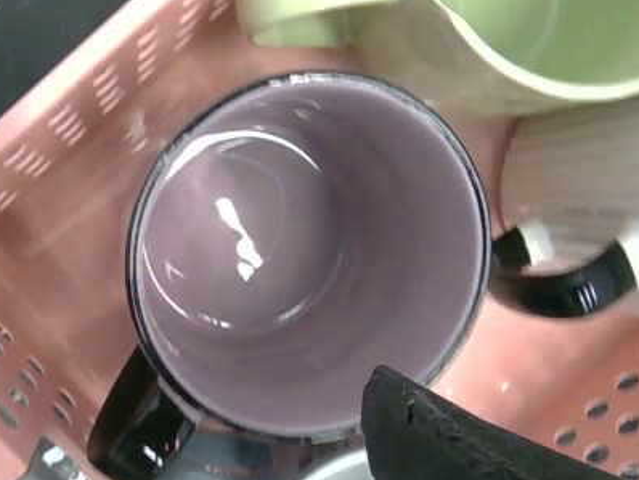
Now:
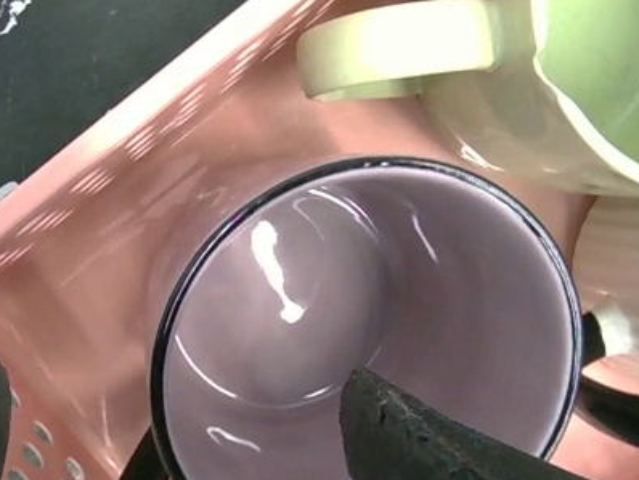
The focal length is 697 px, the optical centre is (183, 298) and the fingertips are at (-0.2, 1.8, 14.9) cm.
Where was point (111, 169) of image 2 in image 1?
[81, 116]
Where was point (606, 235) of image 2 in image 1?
[525, 155]
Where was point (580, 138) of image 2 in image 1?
[477, 51]
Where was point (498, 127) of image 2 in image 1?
[419, 63]
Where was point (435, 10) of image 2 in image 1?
out of view
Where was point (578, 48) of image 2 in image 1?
out of view
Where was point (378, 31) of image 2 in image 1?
out of view
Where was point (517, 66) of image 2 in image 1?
out of view
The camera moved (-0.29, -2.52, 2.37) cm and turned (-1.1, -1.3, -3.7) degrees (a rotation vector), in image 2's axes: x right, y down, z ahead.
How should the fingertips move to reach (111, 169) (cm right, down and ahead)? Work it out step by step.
Same point in image 1: (81, 116)
Lens distortion: small
Corrected for the turn = (81, 116) rotated by (1.1, 1.3, 3.7) degrees = (109, 96)
Shift in y = 96 - 169 = -73 px
Pixels from centre = 96 - 298 = -202 px
Depth = (focal length * move down - pixels from centre * move ahead) / shift = (697 * (-2.52) - (-202) * 2.37) / (-73) = (-1756.44 - (-478.74)) / (-73) = -1277.7 / (-73) = 17.5 cm
Right of the camera = (x - centre x) * depth / focal length = (111 - 183) * 17.5 / 697 = -1.8 cm
Down from the camera = (y - centre y) * depth / focal length = (169 - 298) * 17.5 / 697 = -3.2 cm
From the fingertips = (right, down, depth) - fingertips = (-1.8, -3.2, 17.5) - (-0.2, 1.8, 14.9) = (-1.6, -5.0, 2.6) cm
If I closed now, would that point be between the fingertips? no
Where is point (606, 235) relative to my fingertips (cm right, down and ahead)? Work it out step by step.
Same point in image 1: (525, 155)
Lens distortion: small
Corrected for the turn = (525, 155) rotated by (1.1, 1.3, 3.7) degrees = (555, 163)
Shift in y = 163 - 235 = -72 px
Pixels from centre = 163 - 298 = -135 px
Depth = (focal length * move down - pixels from centre * move ahead) / shift = (697 * (-2.52) - (-135) * 2.37) / (-72) = (-1756.44 - (-319.95)) / (-72) = -1436.49 / (-72) = 20.0 cm
Right of the camera ≈ 12.3 cm
Down from the camera ≈ -1.9 cm
From the fingertips = (right, down, depth) - fingertips = (12.3, -1.9, 20.0) - (-0.2, 1.8, 14.9) = (12.5, -3.7, 5.1) cm
If I closed now, would that point be between the fingertips? no
